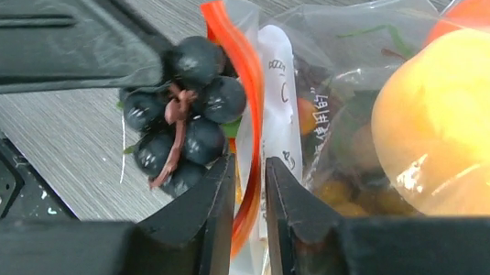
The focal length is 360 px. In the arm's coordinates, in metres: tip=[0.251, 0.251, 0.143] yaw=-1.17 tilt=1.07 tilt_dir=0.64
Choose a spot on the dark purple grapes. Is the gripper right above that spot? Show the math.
Dark purple grapes: pixel (183, 121)
Where the gripper would land: (249, 163)
Gap right in the picture ≈ -0.018 m
Gap up in the picture ≈ 0.015 m
Picture right, in the arm's axes = (cos(yaw), sin(yaw)) = (cos(-1.17), sin(-1.17)) = (0.390, -0.921)
Picture up, in the arm's axes = (-sin(yaw), cos(yaw)) = (0.921, 0.390)
Move = gap right · picture right + gap up · picture up = -0.018 · (0.390, -0.921) + 0.015 · (0.921, 0.390) = (0.007, 0.022) m
Goal = tip + move = (0.251, 0.251) + (0.007, 0.022) = (0.258, 0.273) m
Distance to move = √(0.007² + 0.022²) = 0.023 m
Lined up (within 0.02 m)? 0.023 ≥ 0.02, so no
